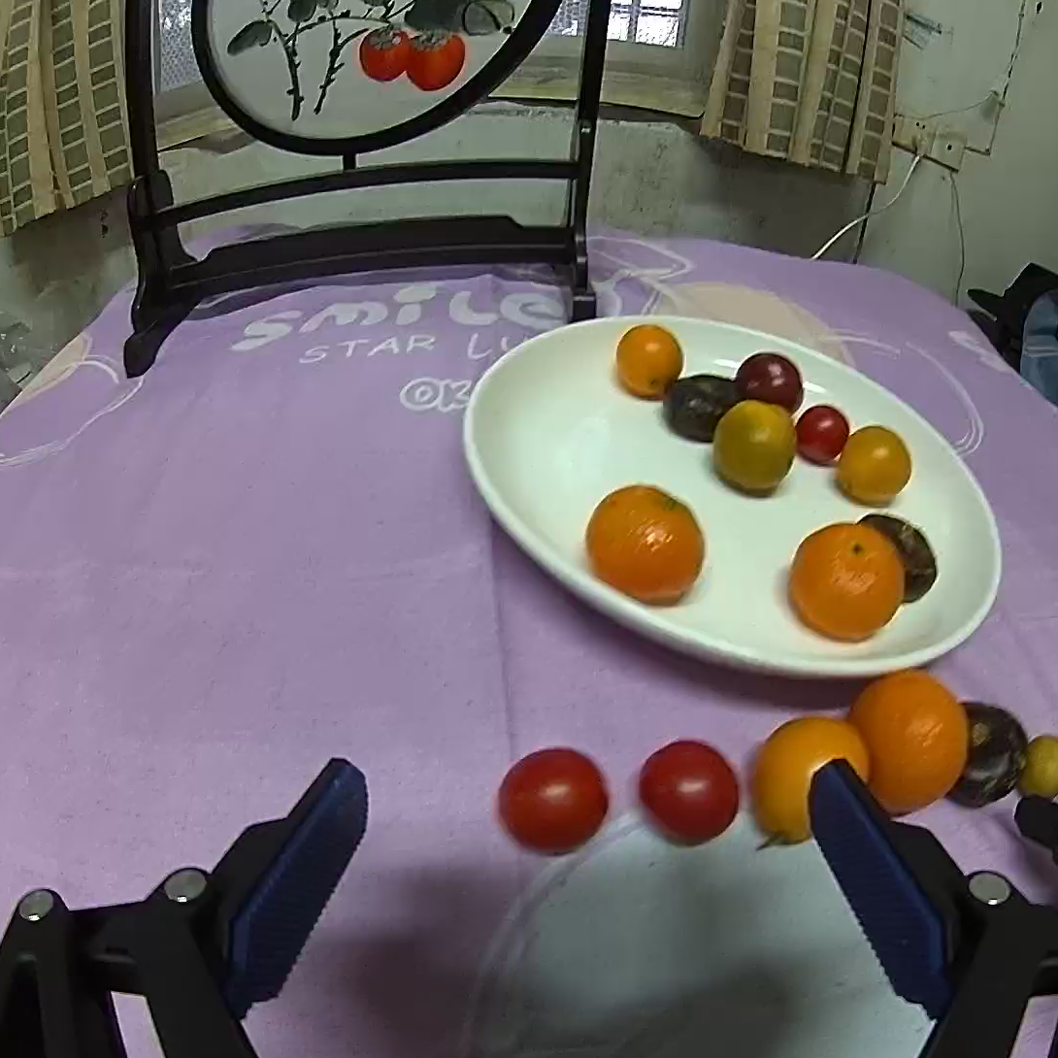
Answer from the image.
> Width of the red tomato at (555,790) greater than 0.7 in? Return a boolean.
true
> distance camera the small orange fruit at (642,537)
The small orange fruit at (642,537) sits about 7.8 in away.
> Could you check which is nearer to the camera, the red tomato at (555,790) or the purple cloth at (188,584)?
The nearer one is the red tomato.
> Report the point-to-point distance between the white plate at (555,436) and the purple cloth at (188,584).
It's about 7.1 in.
